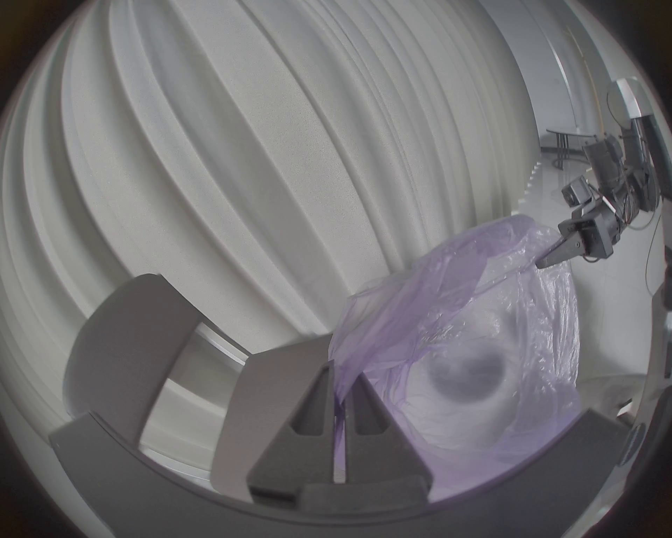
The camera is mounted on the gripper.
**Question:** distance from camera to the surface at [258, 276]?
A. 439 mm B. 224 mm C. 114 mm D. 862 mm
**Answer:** A

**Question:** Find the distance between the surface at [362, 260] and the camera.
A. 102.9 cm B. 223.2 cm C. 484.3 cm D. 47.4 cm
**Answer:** D

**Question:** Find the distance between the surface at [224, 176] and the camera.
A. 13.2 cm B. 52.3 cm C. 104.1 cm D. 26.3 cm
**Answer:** D

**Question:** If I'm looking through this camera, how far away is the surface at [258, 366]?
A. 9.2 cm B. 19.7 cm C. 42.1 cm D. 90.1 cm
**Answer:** C

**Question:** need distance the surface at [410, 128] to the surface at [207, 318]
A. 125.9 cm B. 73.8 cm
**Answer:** B

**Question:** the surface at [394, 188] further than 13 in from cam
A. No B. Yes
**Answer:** B

